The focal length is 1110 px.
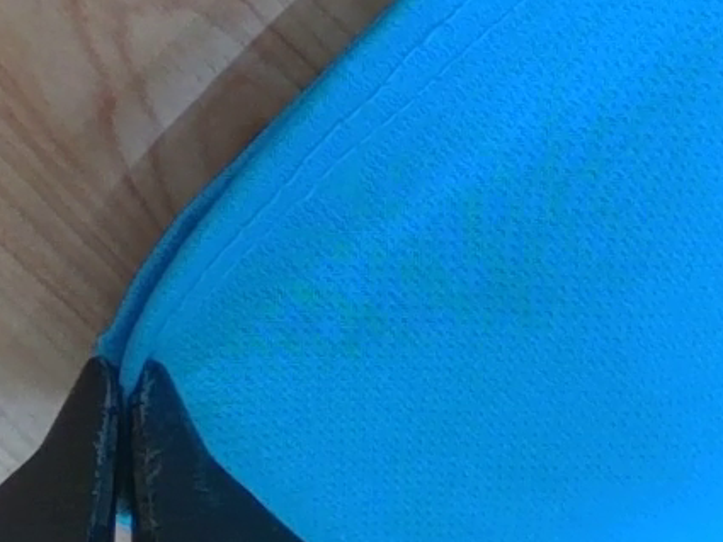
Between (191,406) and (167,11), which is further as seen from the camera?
(191,406)

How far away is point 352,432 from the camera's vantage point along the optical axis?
0.546ft

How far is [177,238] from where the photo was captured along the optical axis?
14.2cm

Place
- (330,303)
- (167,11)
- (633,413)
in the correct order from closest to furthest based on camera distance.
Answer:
(167,11), (330,303), (633,413)

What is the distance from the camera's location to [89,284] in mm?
142

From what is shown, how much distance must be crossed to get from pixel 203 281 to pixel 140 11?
0.037m

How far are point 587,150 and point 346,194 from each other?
0.033 meters

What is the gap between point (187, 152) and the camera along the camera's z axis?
0.454 feet

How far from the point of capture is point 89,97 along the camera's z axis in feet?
0.428

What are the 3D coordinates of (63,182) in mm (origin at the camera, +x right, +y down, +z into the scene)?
(-37, -11, 135)

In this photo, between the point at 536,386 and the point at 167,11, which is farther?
the point at 536,386

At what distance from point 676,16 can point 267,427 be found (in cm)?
7.7

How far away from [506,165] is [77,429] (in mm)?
70

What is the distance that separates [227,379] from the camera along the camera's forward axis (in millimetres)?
154

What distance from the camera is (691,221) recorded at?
16.7 cm

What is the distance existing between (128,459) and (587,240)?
78 mm

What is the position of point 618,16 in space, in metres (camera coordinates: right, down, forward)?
(0.031, -0.032, 0.148)

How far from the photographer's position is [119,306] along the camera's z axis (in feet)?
0.477

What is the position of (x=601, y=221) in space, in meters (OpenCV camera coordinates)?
(0.032, -0.007, 0.162)

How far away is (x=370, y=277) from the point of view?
15.4cm

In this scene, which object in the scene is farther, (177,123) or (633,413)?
(633,413)

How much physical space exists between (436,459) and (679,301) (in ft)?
0.138

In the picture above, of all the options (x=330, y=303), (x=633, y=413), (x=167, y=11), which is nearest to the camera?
(x=167, y=11)
